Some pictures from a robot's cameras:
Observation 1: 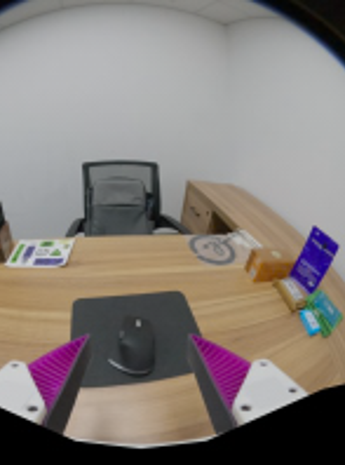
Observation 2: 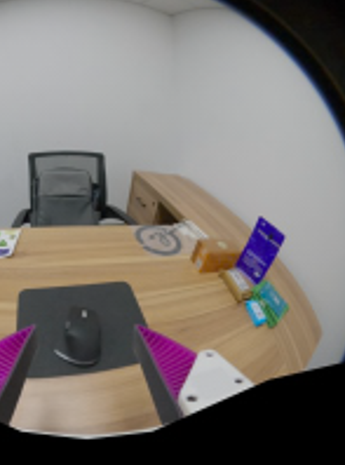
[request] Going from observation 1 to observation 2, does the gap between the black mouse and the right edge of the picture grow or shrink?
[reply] Grow
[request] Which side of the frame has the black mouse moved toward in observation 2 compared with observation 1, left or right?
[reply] Left
